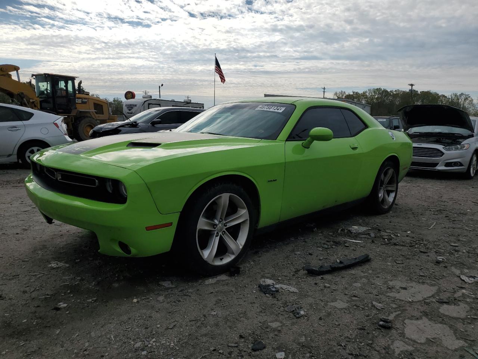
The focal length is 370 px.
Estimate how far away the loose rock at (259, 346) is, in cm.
209.4
